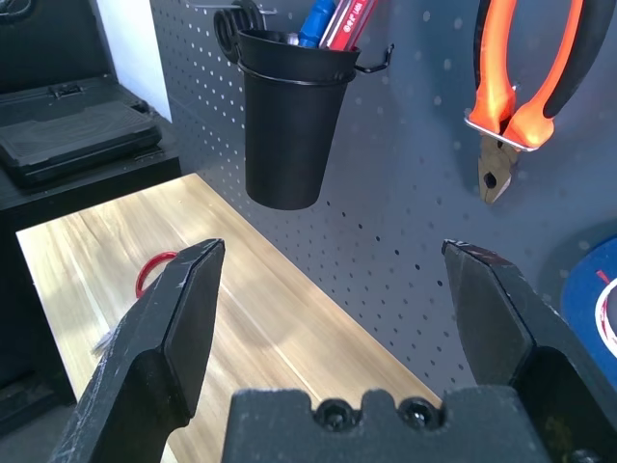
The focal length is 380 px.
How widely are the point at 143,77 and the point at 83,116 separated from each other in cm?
21.3

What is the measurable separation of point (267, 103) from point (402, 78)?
0.11 meters

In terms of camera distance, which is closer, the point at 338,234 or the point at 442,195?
the point at 442,195

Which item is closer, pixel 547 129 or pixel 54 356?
pixel 547 129

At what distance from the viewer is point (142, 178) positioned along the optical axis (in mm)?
935

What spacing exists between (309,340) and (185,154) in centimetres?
44.3

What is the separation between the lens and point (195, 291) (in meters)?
0.10

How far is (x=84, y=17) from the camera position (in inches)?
48.56

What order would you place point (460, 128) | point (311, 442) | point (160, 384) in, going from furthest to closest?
1. point (460, 128)
2. point (160, 384)
3. point (311, 442)

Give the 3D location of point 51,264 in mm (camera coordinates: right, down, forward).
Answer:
(-337, 48, 505)

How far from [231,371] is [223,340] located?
4.2 cm

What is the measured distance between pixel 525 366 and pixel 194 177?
676mm

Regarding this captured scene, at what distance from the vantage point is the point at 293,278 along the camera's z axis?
20.31 inches

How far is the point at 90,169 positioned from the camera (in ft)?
2.91

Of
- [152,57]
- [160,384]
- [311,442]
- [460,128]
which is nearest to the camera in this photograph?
[311,442]

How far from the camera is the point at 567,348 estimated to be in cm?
7.5

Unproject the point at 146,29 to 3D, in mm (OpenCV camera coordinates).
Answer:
(-389, -488, 935)

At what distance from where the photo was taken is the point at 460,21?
0.24 metres

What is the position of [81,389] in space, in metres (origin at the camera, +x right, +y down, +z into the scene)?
(-0.222, 0.160, 0.377)

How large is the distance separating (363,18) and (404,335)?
0.30 m

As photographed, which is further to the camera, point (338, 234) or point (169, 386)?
point (338, 234)

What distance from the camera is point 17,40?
1.16 m

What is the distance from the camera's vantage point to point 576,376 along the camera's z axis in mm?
70
